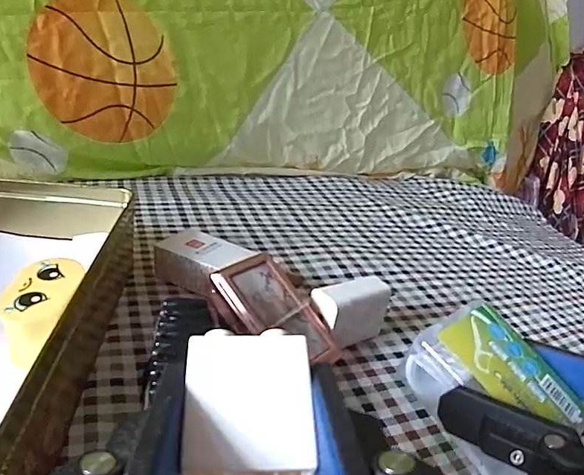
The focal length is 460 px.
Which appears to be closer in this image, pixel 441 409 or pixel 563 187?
pixel 441 409

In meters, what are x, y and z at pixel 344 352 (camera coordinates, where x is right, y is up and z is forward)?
(0.031, -0.067, 0.260)

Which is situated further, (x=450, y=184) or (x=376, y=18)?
(x=450, y=184)

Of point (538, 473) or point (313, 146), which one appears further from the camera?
point (313, 146)

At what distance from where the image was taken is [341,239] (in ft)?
1.360

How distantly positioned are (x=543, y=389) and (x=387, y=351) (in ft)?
0.397

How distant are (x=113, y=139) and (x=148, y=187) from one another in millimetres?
64

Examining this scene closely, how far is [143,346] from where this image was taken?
233 mm

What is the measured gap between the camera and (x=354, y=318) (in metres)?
0.253

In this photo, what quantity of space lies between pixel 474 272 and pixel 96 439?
348mm

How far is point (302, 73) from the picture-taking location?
1.634ft

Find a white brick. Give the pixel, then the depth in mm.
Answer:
[245, 409], 103 mm

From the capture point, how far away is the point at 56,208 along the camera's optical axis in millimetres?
306

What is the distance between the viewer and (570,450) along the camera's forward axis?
0.336 feet

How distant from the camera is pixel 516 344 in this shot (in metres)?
0.171

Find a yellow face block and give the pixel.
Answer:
(37, 308)

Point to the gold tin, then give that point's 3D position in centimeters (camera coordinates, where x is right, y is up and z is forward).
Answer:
[82, 319], at (-9.5, -3.7, 18.8)

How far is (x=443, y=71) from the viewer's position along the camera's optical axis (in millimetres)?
590

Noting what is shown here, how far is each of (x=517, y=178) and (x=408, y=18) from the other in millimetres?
400

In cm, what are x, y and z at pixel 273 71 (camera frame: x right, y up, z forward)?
(-1.8, 18.3, 48.1)
